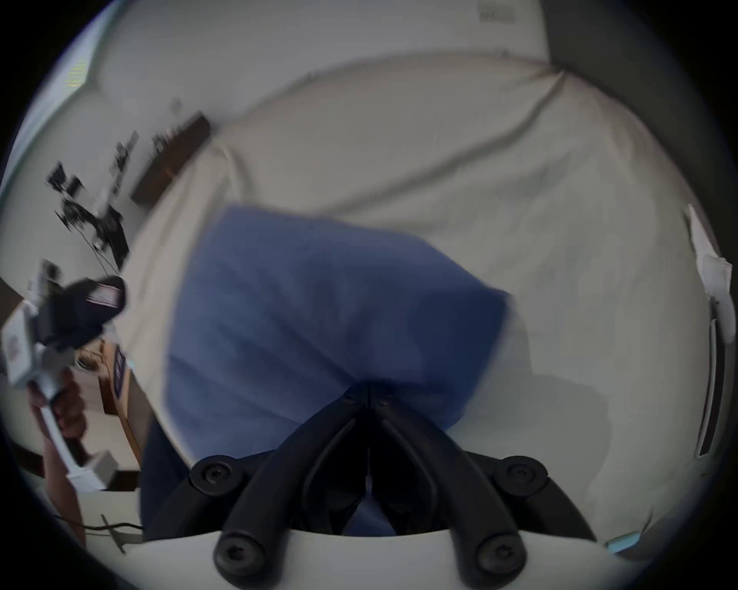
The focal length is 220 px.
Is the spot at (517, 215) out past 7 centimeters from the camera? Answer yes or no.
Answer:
Yes.
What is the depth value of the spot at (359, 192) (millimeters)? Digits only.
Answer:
184
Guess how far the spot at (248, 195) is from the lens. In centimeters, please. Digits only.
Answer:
25.8
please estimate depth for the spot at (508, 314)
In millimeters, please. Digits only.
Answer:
117
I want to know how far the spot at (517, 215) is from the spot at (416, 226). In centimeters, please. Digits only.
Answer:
7.9
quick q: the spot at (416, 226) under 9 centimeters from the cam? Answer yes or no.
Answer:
No.
